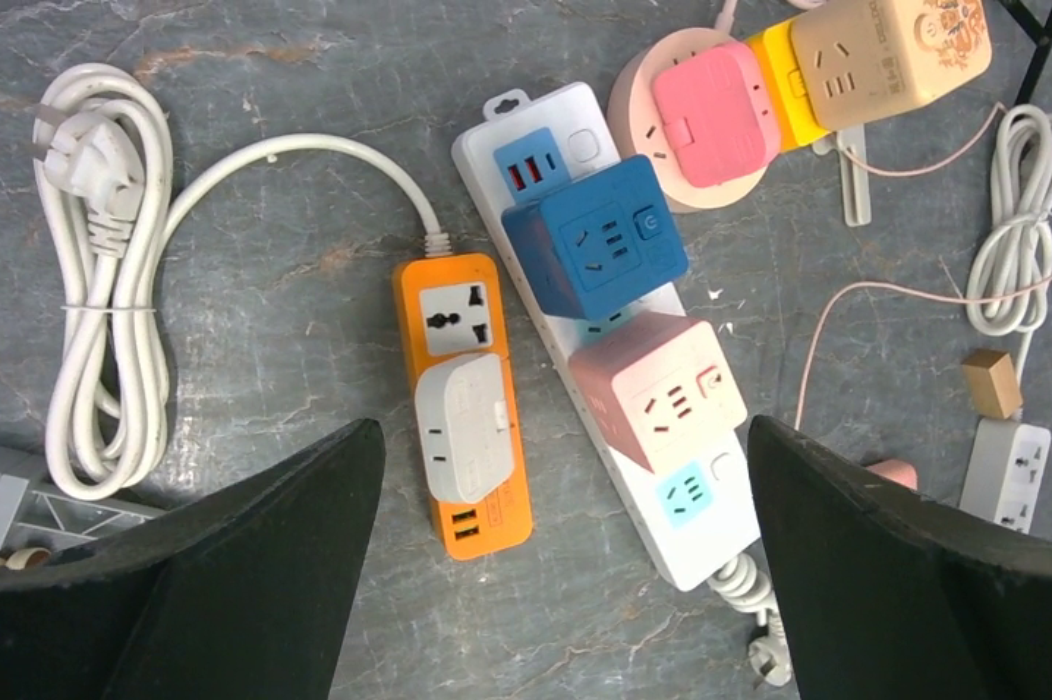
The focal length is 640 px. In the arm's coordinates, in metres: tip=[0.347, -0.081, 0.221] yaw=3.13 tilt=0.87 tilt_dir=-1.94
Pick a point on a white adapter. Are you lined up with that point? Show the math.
White adapter: pixel (459, 391)
Where the gripper would land if lowered vertically: (445, 371)
Gap right in the picture ≈ 0.006 m
Gap up in the picture ≈ -0.009 m
Picture right, in the arm's axes = (cos(yaw), sin(yaw)) = (cos(3.13), sin(3.13)) = (-1.000, 0.012)
Picture up, in the arm's axes = (-sin(yaw), cos(yaw)) = (-0.012, -1.000)
Move = gap right × picture right + gap up × picture up = 0.006 × (-1.000, 0.012) + (-0.009) × (-0.012, -1.000) = (-0.006, 0.009) m
Target = tip + move = (0.347, -0.081) + (-0.006, 0.009) = (0.341, -0.072) m
Distance to move = √((-0.006)² + 0.009²) = 0.011 m
Lined up (within 0.02 m)? 0.011 < 0.02, so yes
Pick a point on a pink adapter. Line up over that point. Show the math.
Pink adapter: pixel (654, 377)
Where the gripper would land if lowered vertically: (445, 371)
Gap right in the picture ≈ 0.094 m
Gap up in the picture ≈ -0.006 m
Picture right, in the arm's axes = (cos(yaw), sin(yaw)) = (cos(3.13), sin(3.13)) = (-1.000, 0.012)
Picture up, in the arm's axes = (-sin(yaw), cos(yaw)) = (-0.012, -1.000)
Move = gap right × picture right + gap up × picture up = 0.094 × (-1.000, 0.012) + (-0.006) × (-0.012, -1.000) = (-0.094, 0.007) m
Target = tip + move = (0.347, -0.081) + (-0.094, 0.007) = (0.253, -0.074) m
Distance to move = √((-0.094)² + 0.007²) = 0.094 m
Lined up to begin with (within 0.02 m)? 0.094 ≥ 0.02, so no
